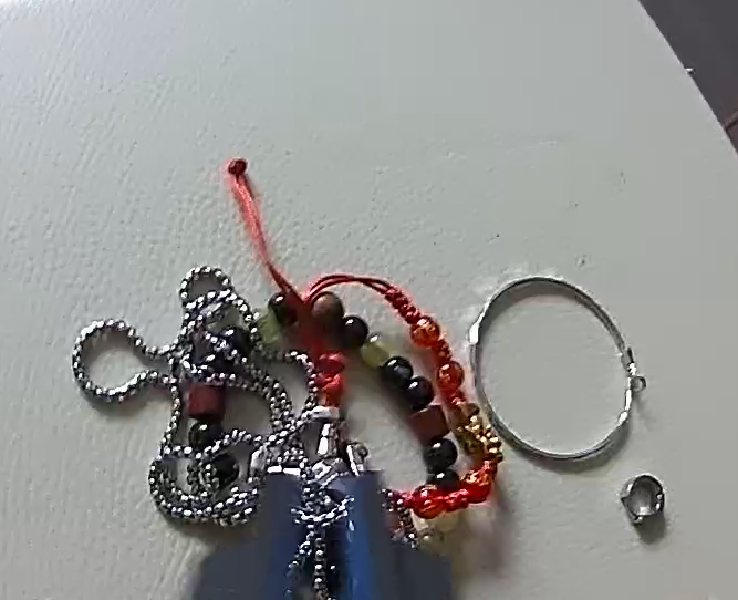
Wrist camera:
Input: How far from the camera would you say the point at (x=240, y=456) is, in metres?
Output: Approx. 0.141 m.
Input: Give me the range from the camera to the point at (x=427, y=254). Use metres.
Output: Approx. 0.179 m.
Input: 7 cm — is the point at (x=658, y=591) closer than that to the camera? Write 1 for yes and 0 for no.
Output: 0
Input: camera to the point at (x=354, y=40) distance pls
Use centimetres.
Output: Approx. 20.1 cm.
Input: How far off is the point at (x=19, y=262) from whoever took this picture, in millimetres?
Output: Approx. 143 mm.
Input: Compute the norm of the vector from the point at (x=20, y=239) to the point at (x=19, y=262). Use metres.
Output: Approx. 0.006 m.
